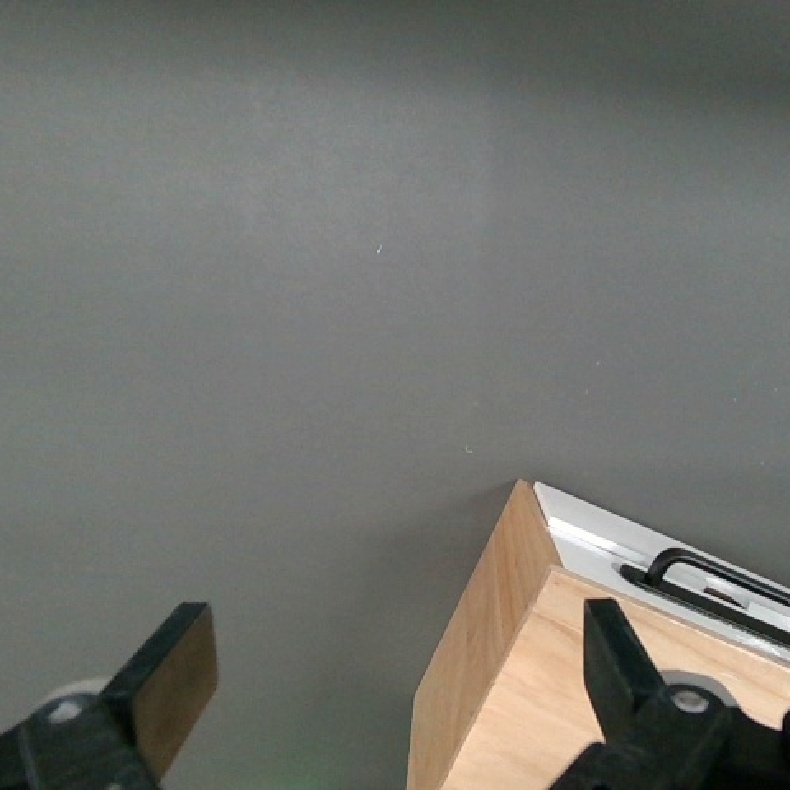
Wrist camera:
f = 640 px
Depth-wise, along the approach, the black bar handle at (669, 558) lies in front of the fingers by 30.0 centimeters.
In this image, the black bar handle at (669, 558) sits on the gripper's right.
